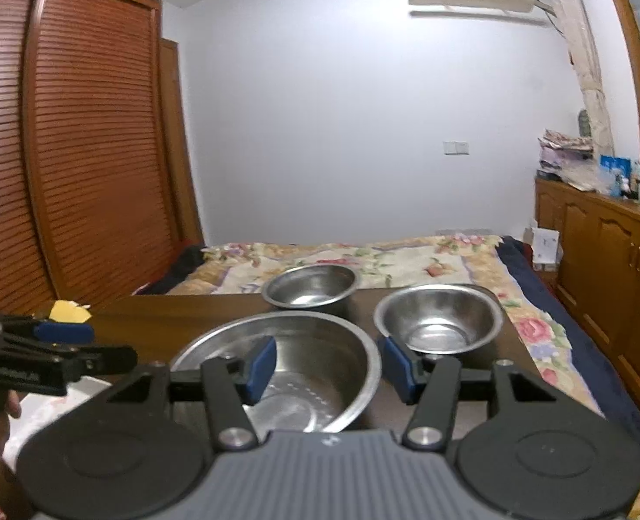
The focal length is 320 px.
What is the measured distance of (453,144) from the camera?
180.5 centimetres

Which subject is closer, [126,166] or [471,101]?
[126,166]

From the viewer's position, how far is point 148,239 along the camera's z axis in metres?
1.196

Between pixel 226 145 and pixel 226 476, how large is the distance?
2.343m

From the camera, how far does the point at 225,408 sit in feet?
0.224

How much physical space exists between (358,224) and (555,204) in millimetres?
1274

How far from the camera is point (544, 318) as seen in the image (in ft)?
2.305

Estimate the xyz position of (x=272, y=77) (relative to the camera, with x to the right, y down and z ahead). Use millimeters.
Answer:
(-326, -1223, 1896)

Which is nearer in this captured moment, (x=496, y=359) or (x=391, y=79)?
(x=496, y=359)

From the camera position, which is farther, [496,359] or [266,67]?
[266,67]

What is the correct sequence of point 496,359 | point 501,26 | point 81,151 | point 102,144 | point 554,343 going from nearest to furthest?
point 496,359, point 554,343, point 81,151, point 102,144, point 501,26

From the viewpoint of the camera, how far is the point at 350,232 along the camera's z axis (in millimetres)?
2148

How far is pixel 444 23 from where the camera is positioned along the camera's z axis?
153.4 cm

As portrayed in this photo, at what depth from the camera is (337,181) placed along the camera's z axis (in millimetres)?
2052

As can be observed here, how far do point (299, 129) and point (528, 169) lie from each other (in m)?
1.524

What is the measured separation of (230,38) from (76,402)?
7.859ft

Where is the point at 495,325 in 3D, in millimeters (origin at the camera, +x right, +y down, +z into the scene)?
(162, 60, 262)

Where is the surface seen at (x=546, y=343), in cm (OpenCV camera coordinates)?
(53.5, 19.7, 60.7)

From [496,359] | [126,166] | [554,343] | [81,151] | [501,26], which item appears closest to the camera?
[496,359]

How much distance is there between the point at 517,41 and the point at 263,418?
2378mm

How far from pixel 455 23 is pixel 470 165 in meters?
0.982

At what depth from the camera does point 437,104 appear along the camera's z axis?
1.744m

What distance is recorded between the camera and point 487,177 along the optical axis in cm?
181.5
